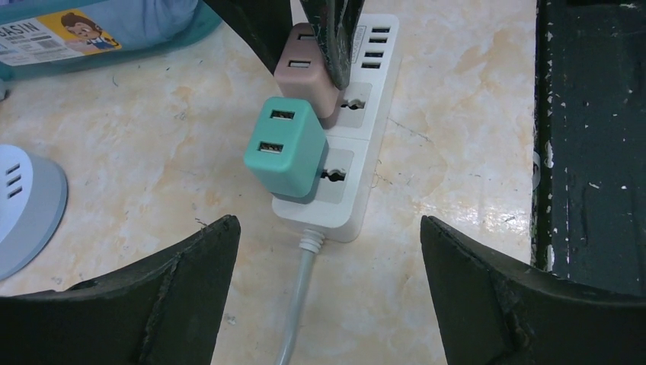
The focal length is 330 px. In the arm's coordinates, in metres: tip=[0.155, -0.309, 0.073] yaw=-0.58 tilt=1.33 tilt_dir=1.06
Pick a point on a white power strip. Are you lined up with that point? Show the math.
White power strip: pixel (330, 216)
Spot straight below the gripper: (353, 255)
Error right in the image: about -0.006 m
Error up in the image: about 0.015 m
Image right, in the arm's axes = (cos(yaw), sin(yaw)) = (cos(-0.58), sin(-0.58)) = (0.836, -0.548)
Image up, in the arm's axes = (-sin(yaw), cos(yaw)) = (0.548, 0.836)
Move = error right * image right + error up * image up = -0.006 * (0.836, -0.548) + 0.015 * (0.548, 0.836) = (0.003, 0.016) m
Goal = tip + move = (0.155, -0.309) + (0.003, 0.016) = (0.158, -0.293) m
Distance to move = sqrt(0.003^2 + 0.016^2) = 0.016 m
Lined up (within 0.02 m)? 0.016 < 0.02, so yes
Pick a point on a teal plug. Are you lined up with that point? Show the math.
Teal plug: pixel (286, 152)
Spot straight below the gripper: (353, 255)
Error right in the image: about -0.016 m
Error up in the image: about 0.031 m
Image right, in the arm's axes = (cos(yaw), sin(yaw)) = (cos(-0.58), sin(-0.58)) = (0.836, -0.548)
Image up, in the arm's axes = (-sin(yaw), cos(yaw)) = (0.548, 0.836)
Move = error right * image right + error up * image up = -0.016 * (0.836, -0.548) + 0.031 * (0.548, 0.836) = (0.004, 0.035) m
Goal = tip + move = (0.155, -0.309) + (0.004, 0.035) = (0.159, -0.274) m
Distance to move = sqrt(0.004^2 + 0.035^2) = 0.035 m
Lined up (within 0.02 m)? 0.035 >= 0.02, so no
